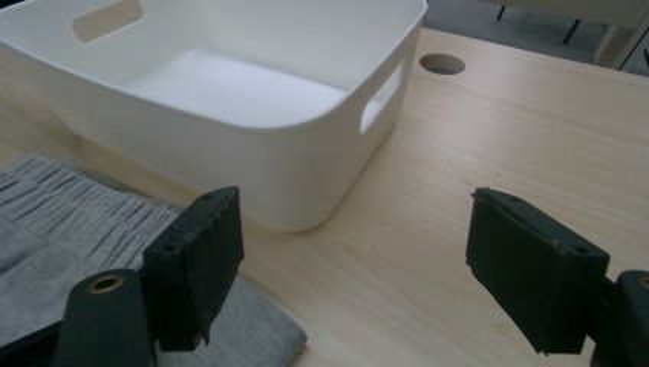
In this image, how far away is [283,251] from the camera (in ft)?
0.692

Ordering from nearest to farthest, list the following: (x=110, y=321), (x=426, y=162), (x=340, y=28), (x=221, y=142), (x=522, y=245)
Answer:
(x=110, y=321) < (x=522, y=245) < (x=221, y=142) < (x=426, y=162) < (x=340, y=28)

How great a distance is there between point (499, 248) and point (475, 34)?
222.3cm

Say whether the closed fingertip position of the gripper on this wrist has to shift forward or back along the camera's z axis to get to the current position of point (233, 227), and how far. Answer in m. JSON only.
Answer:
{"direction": "back", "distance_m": 0.022}

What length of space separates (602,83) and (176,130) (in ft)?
1.339

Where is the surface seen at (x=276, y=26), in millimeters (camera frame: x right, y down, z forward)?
(-48, -157, 332)

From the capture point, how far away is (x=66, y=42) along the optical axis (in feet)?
0.915

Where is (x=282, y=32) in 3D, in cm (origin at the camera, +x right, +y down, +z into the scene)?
(-4.2, -15.1, 33.3)

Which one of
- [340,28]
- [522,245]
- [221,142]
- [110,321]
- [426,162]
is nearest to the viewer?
[110,321]

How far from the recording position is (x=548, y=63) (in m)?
0.371

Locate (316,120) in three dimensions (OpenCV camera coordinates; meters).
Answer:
(-0.003, -0.028, 0.146)

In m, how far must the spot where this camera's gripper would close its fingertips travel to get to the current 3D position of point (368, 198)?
0.129

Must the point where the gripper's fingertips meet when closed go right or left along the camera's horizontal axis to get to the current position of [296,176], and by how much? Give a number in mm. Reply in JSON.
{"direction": "left", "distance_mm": 23}

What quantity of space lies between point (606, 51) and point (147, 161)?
2104 millimetres

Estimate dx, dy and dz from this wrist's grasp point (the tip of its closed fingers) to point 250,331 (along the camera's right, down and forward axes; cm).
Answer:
(-4.5, 6.7, 5.2)

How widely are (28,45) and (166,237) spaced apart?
0.955 feet

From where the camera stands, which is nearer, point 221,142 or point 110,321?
point 110,321

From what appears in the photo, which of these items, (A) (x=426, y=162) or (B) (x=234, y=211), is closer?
(B) (x=234, y=211)

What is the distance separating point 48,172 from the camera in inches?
8.01

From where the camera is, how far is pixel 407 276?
198mm

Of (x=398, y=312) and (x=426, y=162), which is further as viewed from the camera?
(x=426, y=162)

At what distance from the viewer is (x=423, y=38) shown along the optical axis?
416 millimetres

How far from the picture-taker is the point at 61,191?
7.77 inches

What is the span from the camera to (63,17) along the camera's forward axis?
271mm

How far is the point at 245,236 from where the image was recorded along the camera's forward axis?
0.219m

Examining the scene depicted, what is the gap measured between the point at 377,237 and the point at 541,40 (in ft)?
7.301

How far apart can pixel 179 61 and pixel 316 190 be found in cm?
28.3
